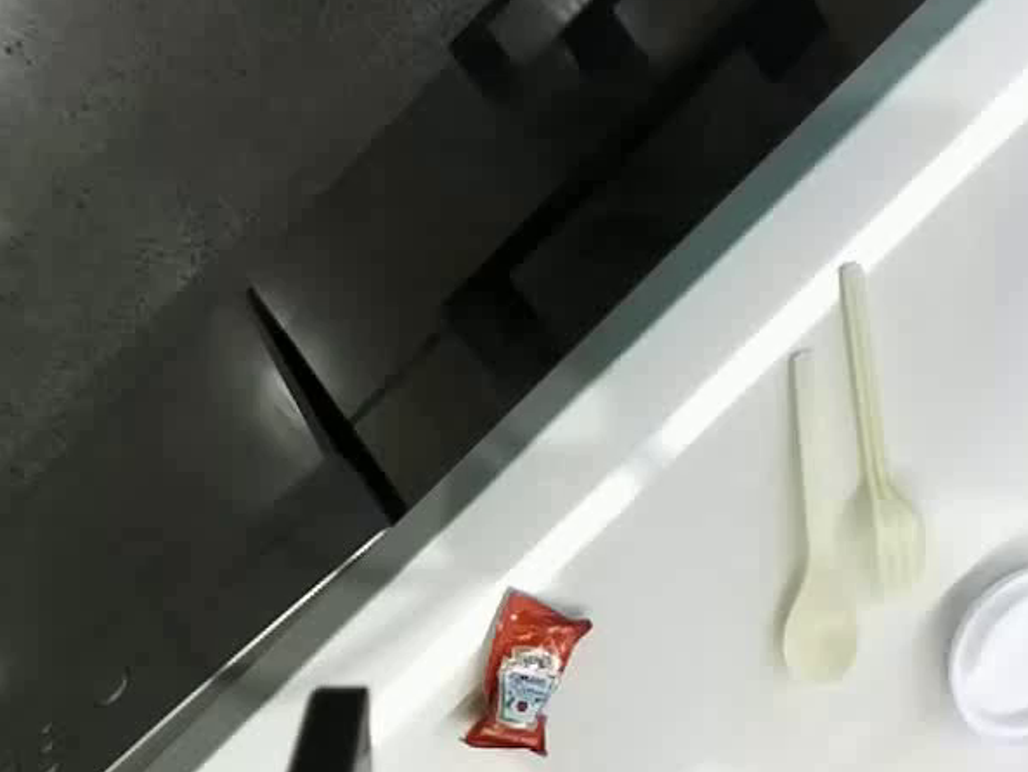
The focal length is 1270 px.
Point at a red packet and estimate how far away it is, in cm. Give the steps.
Pixel: (529, 673)
Edge pixels: (495, 748), (549, 603)
Size in the image = √((549 - 495)² + (748 - 603)²) = 155 px
Real size ≈ 6.4 cm
Depth = focal length · real size / size in the image = 1270 · 6.4 / 155 = 52.4 cm
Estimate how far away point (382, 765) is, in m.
0.525
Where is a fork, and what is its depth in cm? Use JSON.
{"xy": [890, 517], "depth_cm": 53.8}
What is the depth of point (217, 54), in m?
1.193
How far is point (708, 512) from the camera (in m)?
0.524
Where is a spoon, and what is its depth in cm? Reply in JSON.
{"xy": [820, 594], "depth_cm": 54.7}
